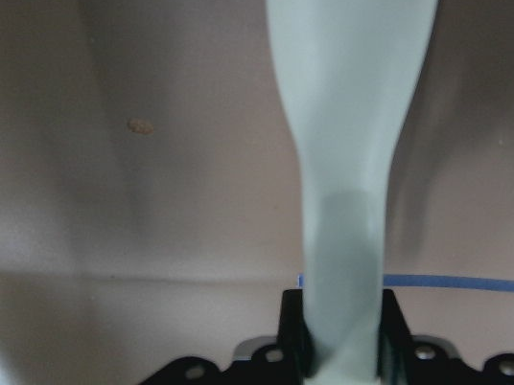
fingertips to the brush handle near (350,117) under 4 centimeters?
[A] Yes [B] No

[B] No

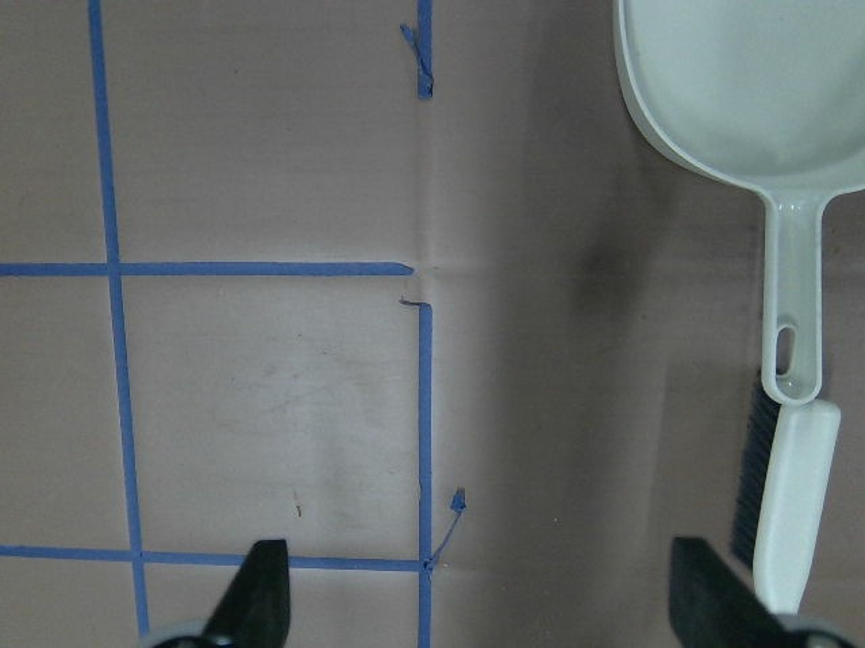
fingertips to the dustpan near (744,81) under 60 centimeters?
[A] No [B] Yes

[B] Yes

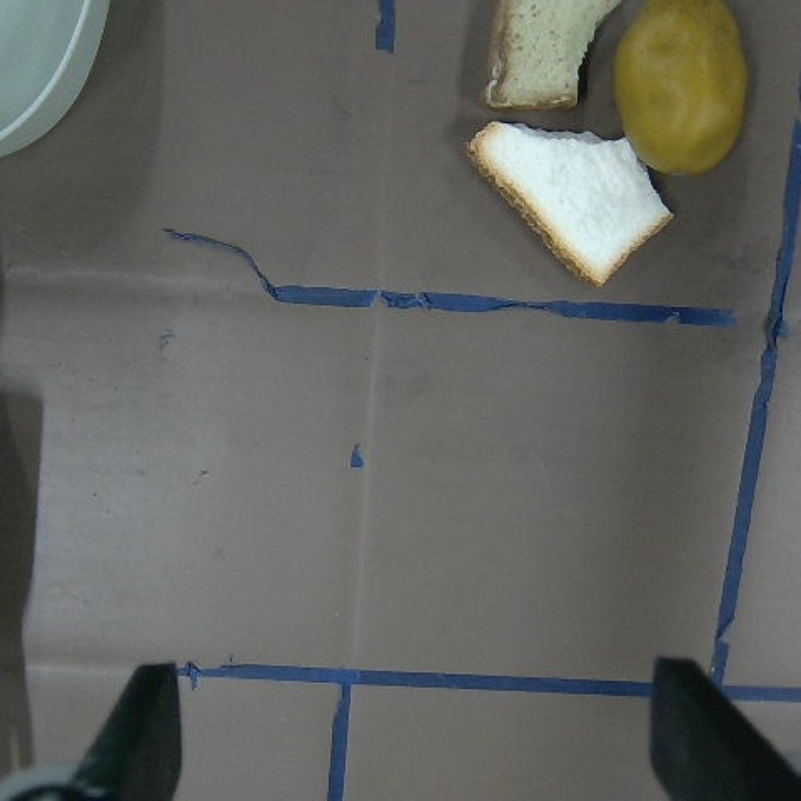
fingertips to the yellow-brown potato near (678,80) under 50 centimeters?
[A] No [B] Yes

[B] Yes

